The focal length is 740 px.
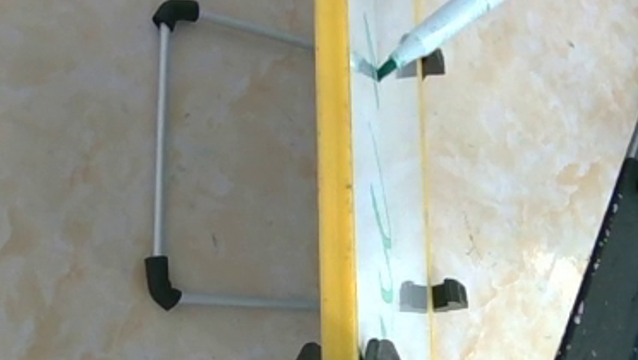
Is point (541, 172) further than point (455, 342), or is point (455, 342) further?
point (541, 172)

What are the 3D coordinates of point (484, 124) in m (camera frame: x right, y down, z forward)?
(0.110, -0.036, 0.494)

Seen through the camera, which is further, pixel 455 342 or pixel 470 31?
pixel 470 31

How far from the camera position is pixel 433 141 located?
1.534 feet

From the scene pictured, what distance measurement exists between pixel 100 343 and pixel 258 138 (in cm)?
13.7

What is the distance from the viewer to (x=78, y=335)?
327 mm

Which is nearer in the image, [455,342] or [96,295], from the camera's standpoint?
[96,295]

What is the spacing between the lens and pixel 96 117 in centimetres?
36.1

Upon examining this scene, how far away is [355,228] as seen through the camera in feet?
0.44

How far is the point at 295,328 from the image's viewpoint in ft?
1.25

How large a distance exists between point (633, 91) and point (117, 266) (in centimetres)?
44.0

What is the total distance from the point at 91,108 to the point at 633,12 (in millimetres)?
464

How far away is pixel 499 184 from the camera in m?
0.49

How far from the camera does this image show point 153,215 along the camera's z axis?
36.0 centimetres

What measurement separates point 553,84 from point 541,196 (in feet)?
0.29

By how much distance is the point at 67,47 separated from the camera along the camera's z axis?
0.36 m

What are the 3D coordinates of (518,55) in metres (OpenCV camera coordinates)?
(0.142, -0.087, 0.531)

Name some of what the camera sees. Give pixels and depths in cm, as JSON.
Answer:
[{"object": "marker", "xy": [475, 2], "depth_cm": 20.7}]
